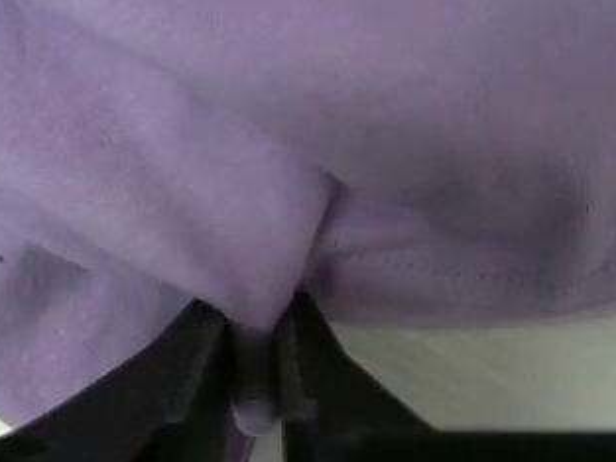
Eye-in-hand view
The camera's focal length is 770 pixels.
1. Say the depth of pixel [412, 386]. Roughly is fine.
Approx. 6 inches
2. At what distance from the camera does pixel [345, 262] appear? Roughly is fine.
Approx. 5 inches
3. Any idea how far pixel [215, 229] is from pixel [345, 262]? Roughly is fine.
Approx. 1 inch
